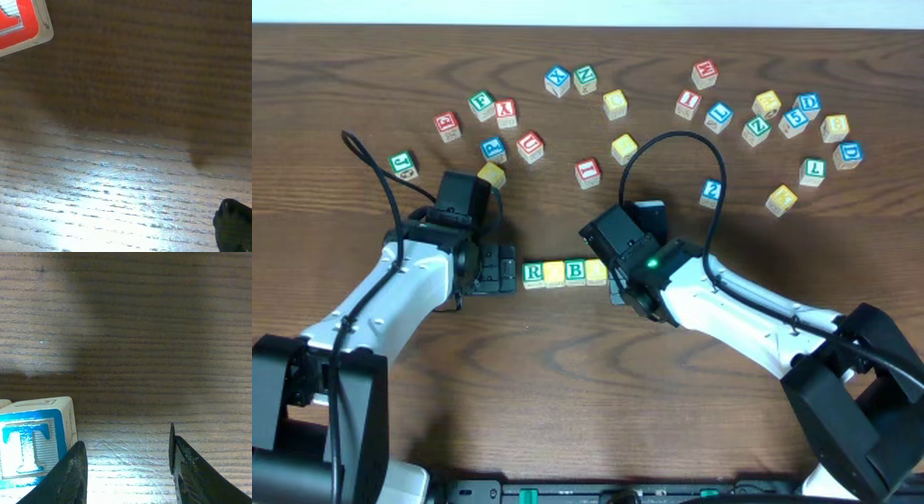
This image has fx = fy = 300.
[request] Could you work out the distance between the spot at pixel (28, 232) and the spot at pixel (249, 19) in centimeters? A rough figure will do.
[reply] 12 cm.
[request] Could you work out the distance between the spot at pixel (145, 57) and the spot at pixel (23, 137) in centimeters? A rough figure will do.
[reply] 5 cm.
[request] I want to know how far the spot at pixel (89, 50) is from the camera. Answer in centimeters. A rough figure will do.
[reply] 10 cm.
[request] What is the depth value of the spot at pixel (70, 84) in centimeters? A rough figure will do.
[reply] 11 cm.
